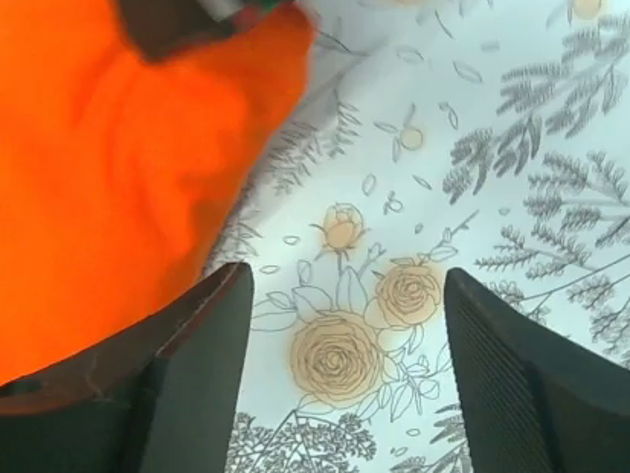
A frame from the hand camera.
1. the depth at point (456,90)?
About 238 millimetres from the camera.
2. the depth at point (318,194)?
About 248 millimetres from the camera.
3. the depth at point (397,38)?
About 237 millimetres from the camera.
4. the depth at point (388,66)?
About 239 millimetres from the camera.
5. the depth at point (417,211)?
About 246 millimetres from the camera.
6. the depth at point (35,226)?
About 233 millimetres from the camera.
